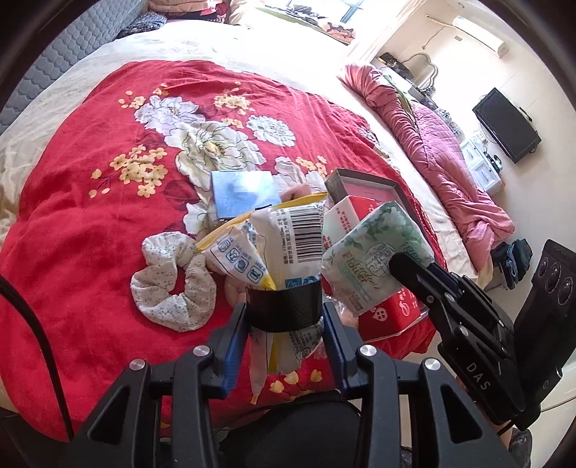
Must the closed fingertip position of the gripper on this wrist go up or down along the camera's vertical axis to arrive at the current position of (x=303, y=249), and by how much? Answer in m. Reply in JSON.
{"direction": "up", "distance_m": 0.036}

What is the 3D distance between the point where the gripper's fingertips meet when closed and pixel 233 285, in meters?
0.109

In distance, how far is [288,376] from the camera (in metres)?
0.216

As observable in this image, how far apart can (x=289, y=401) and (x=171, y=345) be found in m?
0.145

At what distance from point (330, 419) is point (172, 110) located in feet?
1.855

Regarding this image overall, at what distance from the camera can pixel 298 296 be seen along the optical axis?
0.305 ft

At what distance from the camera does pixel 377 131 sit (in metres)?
0.722

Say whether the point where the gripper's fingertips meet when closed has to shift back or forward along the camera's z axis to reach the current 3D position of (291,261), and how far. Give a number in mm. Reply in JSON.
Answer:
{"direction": "back", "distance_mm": 35}

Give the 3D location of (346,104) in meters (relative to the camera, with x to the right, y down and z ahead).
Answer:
(0.243, -0.586, 0.716)

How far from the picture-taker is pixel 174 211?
9.78 inches

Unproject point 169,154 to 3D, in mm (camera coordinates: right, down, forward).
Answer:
(-173, -145, 274)

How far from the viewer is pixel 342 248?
6.17 inches

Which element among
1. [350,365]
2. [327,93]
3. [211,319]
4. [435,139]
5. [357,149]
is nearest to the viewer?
[350,365]

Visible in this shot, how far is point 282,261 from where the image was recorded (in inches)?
3.72

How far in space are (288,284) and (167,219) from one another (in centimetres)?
21.1

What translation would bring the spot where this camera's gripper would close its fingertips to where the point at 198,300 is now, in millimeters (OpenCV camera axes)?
(-86, 13, 73)

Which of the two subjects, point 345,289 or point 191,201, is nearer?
point 345,289

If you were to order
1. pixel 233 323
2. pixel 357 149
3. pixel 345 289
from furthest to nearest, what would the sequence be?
1. pixel 357 149
2. pixel 345 289
3. pixel 233 323

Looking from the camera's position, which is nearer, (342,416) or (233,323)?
(233,323)

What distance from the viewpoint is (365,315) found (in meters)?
0.242

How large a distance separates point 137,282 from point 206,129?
0.956ft

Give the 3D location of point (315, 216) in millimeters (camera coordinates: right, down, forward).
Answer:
(14, -16, 102)

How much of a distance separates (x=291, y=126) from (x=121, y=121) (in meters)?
0.358

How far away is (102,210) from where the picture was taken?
195mm

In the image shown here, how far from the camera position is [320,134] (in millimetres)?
480

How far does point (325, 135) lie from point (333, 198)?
0.225 m

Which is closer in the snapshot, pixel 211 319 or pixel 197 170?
pixel 211 319
